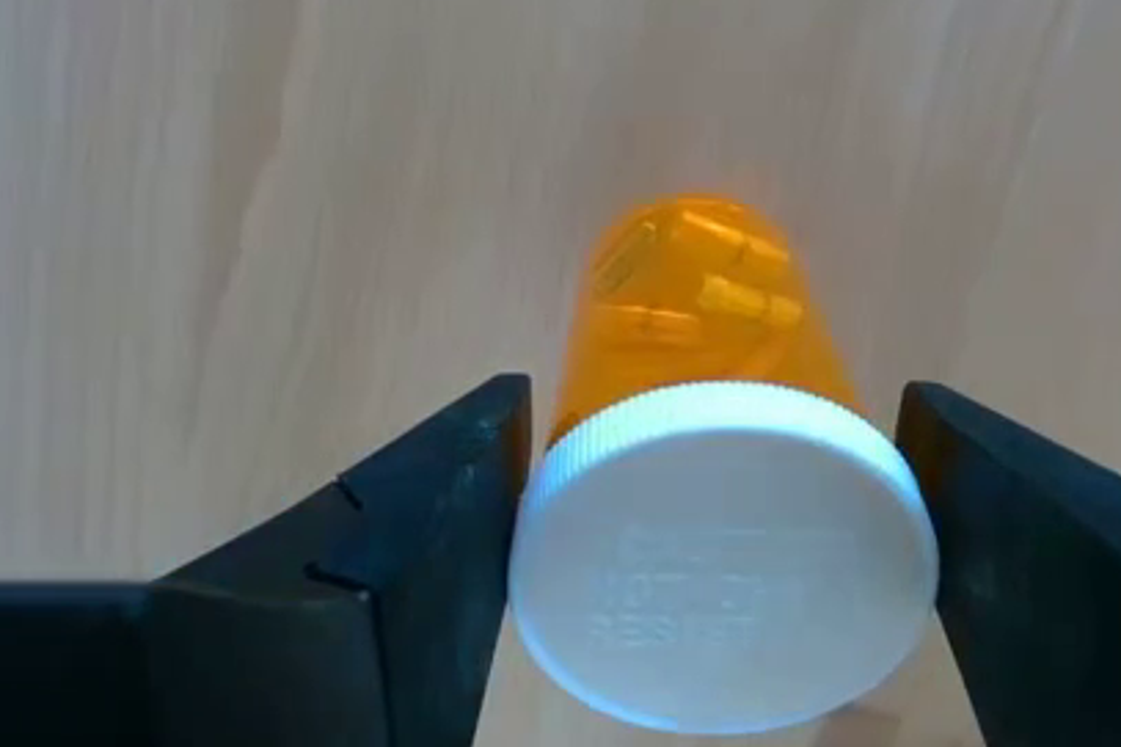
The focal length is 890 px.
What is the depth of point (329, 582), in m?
0.059
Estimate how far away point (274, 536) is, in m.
0.065
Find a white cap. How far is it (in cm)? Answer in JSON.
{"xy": [728, 552], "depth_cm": 8.6}
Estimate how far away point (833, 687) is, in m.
0.093
